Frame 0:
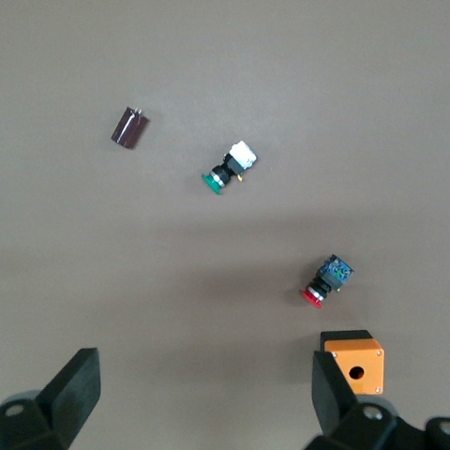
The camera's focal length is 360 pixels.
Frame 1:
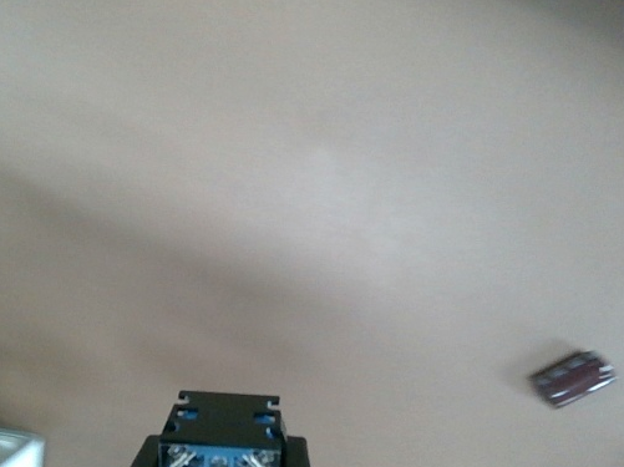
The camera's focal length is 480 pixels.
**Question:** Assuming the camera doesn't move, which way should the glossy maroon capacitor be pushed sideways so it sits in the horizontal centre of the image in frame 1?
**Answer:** Left

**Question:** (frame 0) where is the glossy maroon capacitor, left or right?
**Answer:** Left

